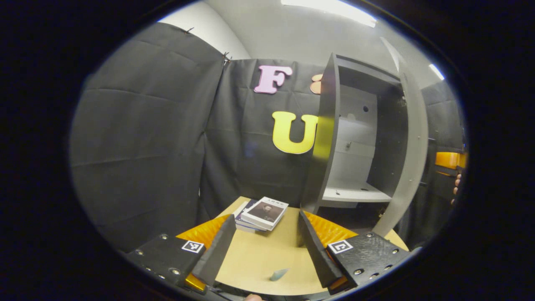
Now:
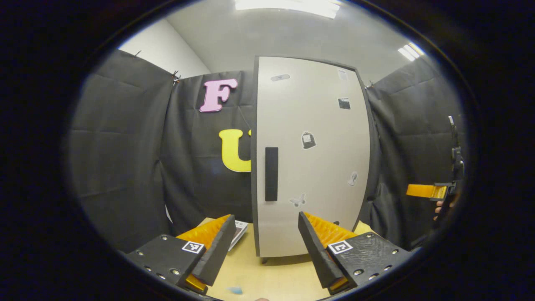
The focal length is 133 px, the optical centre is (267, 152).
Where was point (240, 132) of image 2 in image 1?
[293, 115]
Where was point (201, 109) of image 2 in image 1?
[256, 89]
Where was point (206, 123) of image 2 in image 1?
[259, 103]
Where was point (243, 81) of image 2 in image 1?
[298, 71]
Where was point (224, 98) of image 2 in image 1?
[279, 83]
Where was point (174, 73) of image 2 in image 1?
[225, 54]
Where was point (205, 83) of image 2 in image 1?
[260, 67]
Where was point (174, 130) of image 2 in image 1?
[225, 105]
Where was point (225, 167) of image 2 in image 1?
[274, 146]
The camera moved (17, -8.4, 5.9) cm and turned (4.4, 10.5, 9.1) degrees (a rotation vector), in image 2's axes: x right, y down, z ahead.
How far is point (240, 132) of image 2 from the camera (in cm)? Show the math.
In image 1: (293, 115)
Lens distortion: too large to triangulate
Depth ≈ 94.1 cm
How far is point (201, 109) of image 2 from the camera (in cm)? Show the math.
In image 1: (256, 89)
Lens distortion: too large to triangulate
Depth ≈ 94.1 cm
